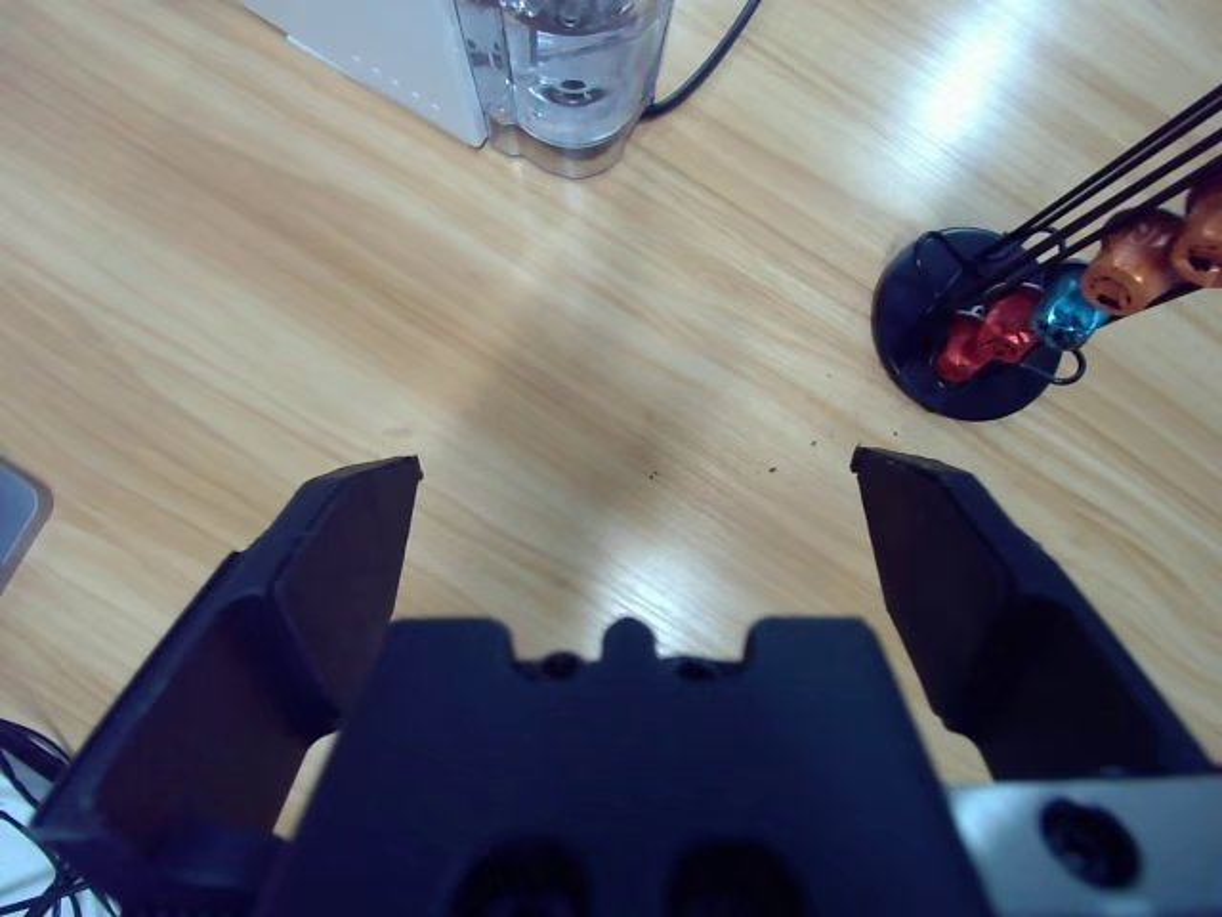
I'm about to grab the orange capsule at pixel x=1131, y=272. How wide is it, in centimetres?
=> 2.8
